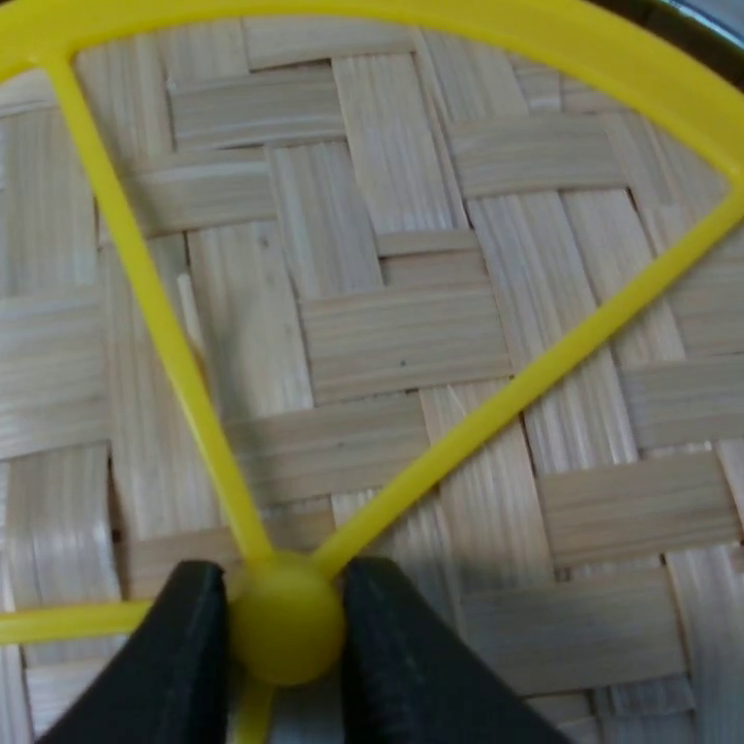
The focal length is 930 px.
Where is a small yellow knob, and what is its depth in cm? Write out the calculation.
Position in the image: (289, 623)
Endpoints: (230, 619), (344, 619)
Span in pixels = 344 - 230 = 114 px
True span ~ 1.3 cm
Distance = focal length * true span / span in pixels = 930 * 1.3 / 114 = 10.6 cm
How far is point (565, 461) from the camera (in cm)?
13.1
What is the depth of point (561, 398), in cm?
13.5
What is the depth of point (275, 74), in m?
0.16
